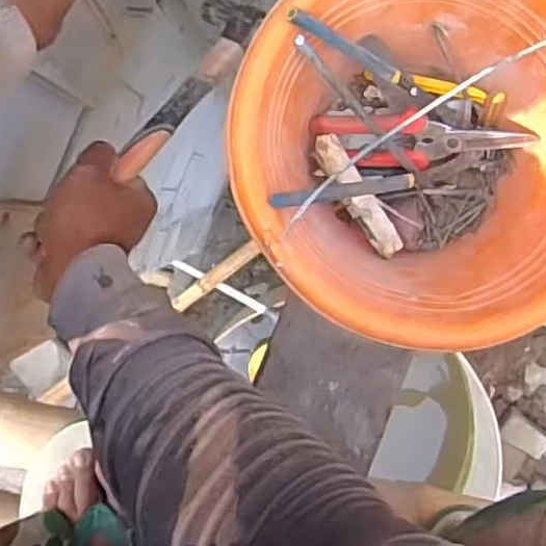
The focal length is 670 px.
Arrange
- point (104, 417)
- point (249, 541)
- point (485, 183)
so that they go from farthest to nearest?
point (485, 183) > point (104, 417) > point (249, 541)

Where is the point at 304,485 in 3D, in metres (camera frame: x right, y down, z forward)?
(0.018, 0.111, 0.373)

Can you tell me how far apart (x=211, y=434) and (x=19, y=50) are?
0.744 feet

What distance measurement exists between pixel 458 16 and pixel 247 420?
311mm

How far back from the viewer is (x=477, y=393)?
2487mm

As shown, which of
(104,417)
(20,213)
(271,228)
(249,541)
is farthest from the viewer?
(20,213)

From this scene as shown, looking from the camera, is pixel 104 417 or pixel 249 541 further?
pixel 104 417

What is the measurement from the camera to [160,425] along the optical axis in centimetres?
42.0

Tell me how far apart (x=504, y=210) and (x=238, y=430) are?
28.1cm

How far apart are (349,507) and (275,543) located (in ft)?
0.134

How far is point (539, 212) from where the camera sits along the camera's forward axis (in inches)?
18.72

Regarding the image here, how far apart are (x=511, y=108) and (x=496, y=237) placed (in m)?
0.104

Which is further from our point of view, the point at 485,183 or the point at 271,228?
the point at 485,183

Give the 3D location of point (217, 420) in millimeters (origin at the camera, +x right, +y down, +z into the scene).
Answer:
(-30, 83, 407)

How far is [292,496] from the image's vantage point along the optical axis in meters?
0.370

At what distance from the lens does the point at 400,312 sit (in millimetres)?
426

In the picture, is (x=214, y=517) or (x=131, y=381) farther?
(x=131, y=381)

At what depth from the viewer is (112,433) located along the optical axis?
0.440 m

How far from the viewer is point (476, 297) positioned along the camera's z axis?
439 mm

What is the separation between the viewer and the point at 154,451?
0.415 meters

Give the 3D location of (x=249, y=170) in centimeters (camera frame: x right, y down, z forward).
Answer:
(-1.4, -6.2, 40.6)

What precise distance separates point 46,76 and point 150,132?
0.092 m

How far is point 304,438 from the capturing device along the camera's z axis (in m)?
0.412
